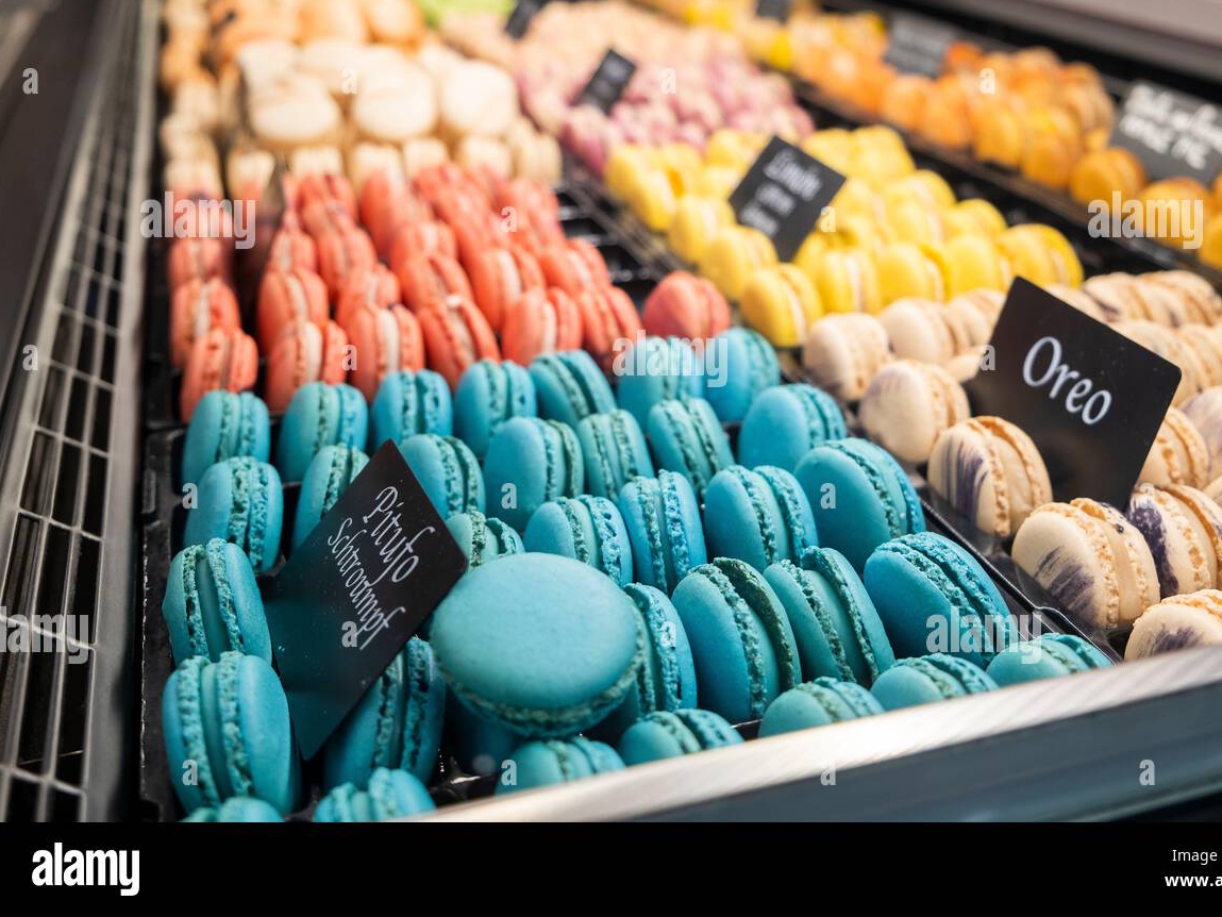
Tell me the distance from the viewpoint to the black chalkboard label at <356, 594>.
15.1 inches.

How far into the scene is the round blue macaron at <539, 645>, counting from the camera?
14.4 inches.

Which of the two, the spot at <305, 715> or the spot at <1172, 472>, is further from the camera?
The spot at <1172, 472>.

Could you work out the distance between the round blue macaron at <539, 645> and the black chalkboard label at <356, 594>?
1.9 inches.

distance camera the spot at <91, 579>
16.5 inches.

I want to know how far the spot at <1172, 472> is from the spot at <91, 579>.
11.6 inches.

Checking: how far is the spot at <635, 554> from the spot at <305, 715>?
3.8 inches.

Is the separation between the spot at <635, 554> and the camera under 10 inches? Write 1 for yes and 0 for no.
0

